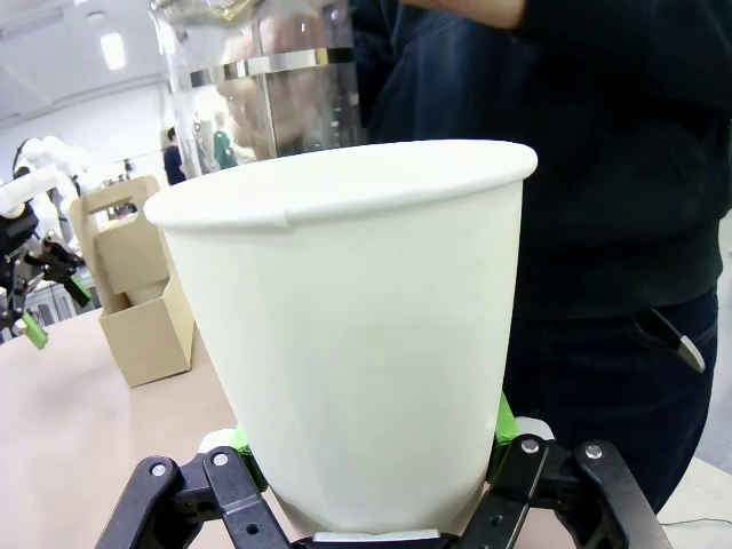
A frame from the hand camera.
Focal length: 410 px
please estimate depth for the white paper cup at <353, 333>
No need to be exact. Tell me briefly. 67 mm or so.
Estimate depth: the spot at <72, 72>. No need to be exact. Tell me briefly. It's 3601 mm away.
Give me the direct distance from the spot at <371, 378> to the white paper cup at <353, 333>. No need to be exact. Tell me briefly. 10 mm or so.
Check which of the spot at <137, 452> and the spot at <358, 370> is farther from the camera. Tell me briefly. The spot at <137, 452> is more distant.
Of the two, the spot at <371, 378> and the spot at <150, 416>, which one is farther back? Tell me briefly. The spot at <150, 416> is farther.
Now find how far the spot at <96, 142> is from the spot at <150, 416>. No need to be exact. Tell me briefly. That's roughly 6270 mm.
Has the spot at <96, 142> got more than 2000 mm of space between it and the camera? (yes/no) yes
